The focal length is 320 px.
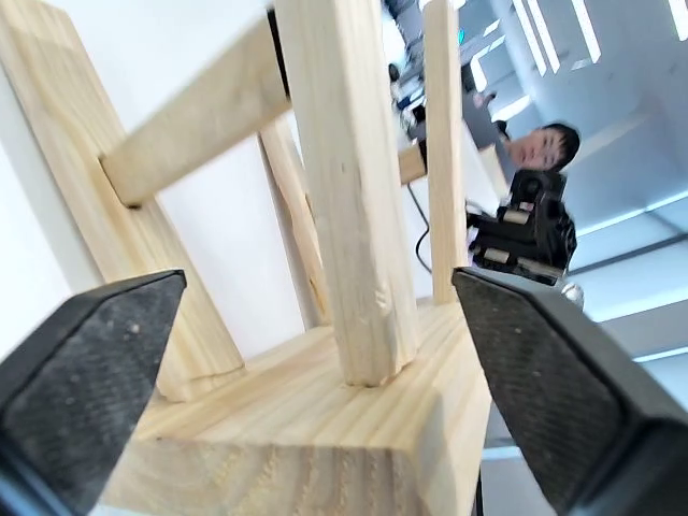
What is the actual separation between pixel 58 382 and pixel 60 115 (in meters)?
0.155

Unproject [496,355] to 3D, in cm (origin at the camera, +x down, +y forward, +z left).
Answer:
(2.2, 8.3, -4.0)

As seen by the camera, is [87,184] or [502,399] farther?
[87,184]

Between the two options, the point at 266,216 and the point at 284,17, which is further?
the point at 266,216

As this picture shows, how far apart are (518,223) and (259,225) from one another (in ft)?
0.813

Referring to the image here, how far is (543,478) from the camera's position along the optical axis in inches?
2.76

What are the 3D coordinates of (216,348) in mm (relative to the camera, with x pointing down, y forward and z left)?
(43, 175, 65)

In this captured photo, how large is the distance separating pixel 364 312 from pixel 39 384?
3.02 inches

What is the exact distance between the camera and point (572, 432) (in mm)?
63

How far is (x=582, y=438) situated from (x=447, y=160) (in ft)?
0.651

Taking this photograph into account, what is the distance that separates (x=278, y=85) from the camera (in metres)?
0.116

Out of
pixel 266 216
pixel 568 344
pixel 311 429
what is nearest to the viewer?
pixel 568 344

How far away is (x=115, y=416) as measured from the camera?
0.076 metres

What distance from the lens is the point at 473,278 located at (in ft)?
0.310

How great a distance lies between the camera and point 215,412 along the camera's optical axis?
5.05 inches

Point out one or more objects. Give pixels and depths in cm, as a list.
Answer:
- crossbar (194, 124): 13.7 cm

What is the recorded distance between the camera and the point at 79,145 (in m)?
0.158

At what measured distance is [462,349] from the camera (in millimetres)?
131
